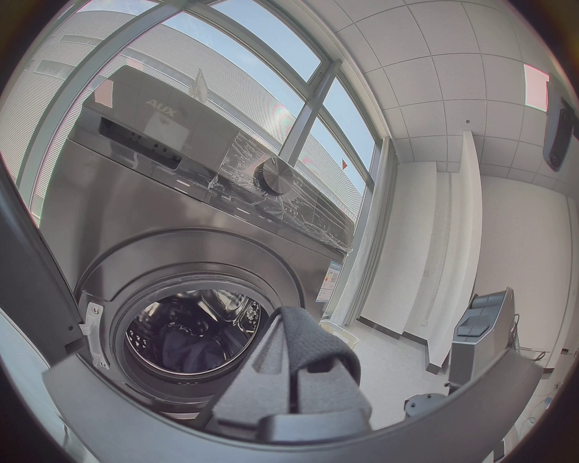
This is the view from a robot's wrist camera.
Input: What distance separates point (330, 290) from point (380, 228) (meters)? Number only.
Output: 1.946
Input: Does point (330, 290) lie farther from the camera than point (380, 228)? Yes or no?
Output: no
Input: what depth is point (205, 130) at
Give it in meters. Number only.
Output: 0.164
Input: Checking: how far is point (370, 292) from my camera right now (meters)? Number only.
Output: 2.081
Input: From the camera's viewpoint, is point (174, 283) closer in than point (351, 124)? Yes or no?
Output: yes
Input: What's the depth to point (213, 231) (meters)? Number only.
Output: 0.201
